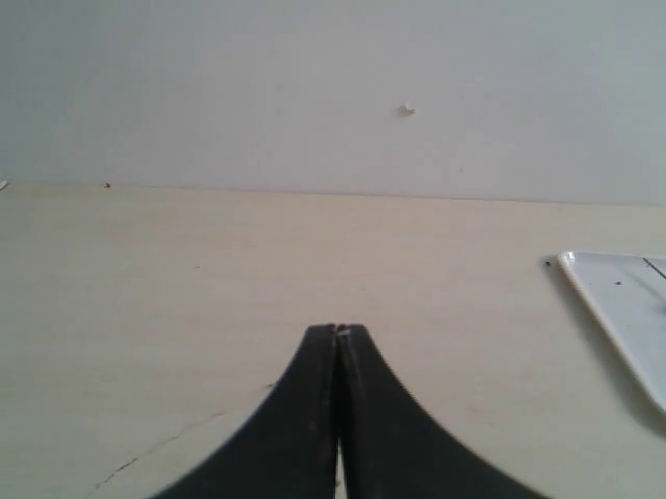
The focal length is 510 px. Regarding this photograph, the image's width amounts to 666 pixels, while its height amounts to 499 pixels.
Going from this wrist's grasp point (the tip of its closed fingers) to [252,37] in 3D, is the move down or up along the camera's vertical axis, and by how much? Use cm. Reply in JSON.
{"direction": "up", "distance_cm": 25.4}

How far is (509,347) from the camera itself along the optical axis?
1.457 feet

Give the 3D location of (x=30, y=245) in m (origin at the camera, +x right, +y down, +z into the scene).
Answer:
(-0.313, 0.020, 0.539)

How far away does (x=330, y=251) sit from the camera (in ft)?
1.868

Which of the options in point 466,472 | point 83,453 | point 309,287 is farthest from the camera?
point 309,287

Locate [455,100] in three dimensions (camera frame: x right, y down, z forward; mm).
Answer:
(160, -163, 663)

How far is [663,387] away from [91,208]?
24.17 inches

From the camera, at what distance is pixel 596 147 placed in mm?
709

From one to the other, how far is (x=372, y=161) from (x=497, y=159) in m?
0.174

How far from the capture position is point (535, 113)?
680mm

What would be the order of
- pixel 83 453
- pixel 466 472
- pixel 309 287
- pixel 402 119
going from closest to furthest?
pixel 466 472, pixel 83 453, pixel 309 287, pixel 402 119

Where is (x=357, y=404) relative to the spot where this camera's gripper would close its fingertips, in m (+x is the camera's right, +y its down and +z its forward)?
(0.003, -0.003, -0.038)

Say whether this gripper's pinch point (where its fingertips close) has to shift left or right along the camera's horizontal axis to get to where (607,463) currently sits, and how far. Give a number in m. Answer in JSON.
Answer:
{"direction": "right", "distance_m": 0.184}

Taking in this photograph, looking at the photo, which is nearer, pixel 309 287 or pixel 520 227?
pixel 309 287

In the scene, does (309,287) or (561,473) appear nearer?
(561,473)

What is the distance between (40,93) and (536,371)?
24.36 inches

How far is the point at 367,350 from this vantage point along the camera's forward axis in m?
0.101

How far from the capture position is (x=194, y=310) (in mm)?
460

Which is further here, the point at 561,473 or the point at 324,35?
the point at 324,35

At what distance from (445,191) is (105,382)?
50.3 cm

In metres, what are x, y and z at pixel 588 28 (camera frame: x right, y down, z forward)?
(0.314, -0.242, 0.633)

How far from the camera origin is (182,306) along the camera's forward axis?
18.24 inches

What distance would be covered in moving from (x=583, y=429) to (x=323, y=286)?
9.76 inches

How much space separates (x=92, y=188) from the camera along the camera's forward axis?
2.210 ft

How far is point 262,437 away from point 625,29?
0.728 meters

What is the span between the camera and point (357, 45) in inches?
24.39

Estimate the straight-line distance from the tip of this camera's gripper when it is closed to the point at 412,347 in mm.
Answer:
331
